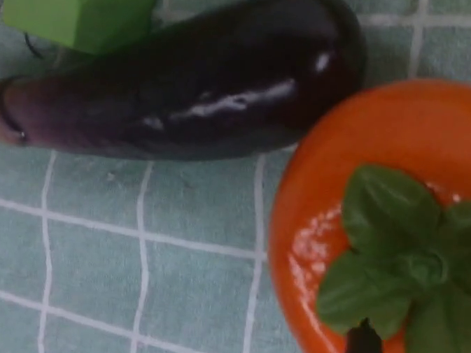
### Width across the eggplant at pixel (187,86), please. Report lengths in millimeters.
39 mm or so.

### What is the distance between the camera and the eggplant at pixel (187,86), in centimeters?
18.7 cm.

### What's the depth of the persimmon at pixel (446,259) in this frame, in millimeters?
Approximately 138 mm.

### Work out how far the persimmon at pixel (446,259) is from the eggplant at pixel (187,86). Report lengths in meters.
It's about 0.095 m.

